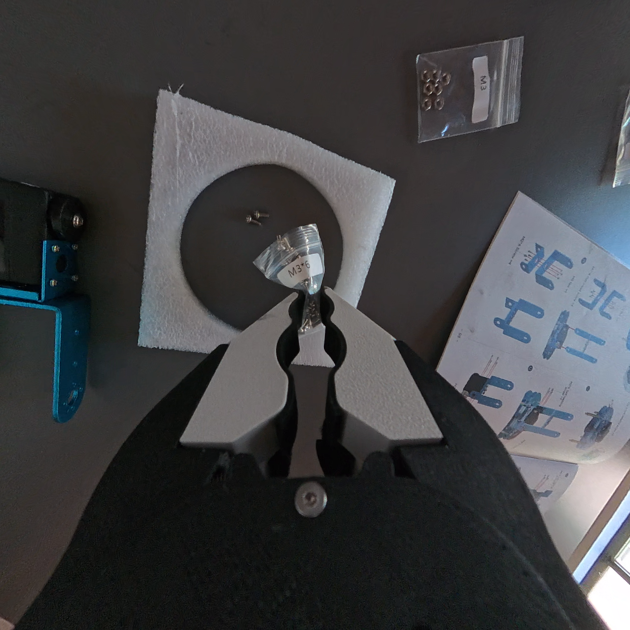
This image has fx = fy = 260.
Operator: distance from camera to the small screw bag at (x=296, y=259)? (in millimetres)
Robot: 123
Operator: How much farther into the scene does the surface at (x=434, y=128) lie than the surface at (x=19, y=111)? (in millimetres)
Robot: 43
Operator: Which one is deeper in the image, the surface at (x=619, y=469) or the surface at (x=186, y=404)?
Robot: surface at (x=619, y=469)
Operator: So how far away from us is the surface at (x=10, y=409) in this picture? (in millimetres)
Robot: 144
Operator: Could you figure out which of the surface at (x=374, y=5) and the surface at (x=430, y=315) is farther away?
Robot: surface at (x=430, y=315)
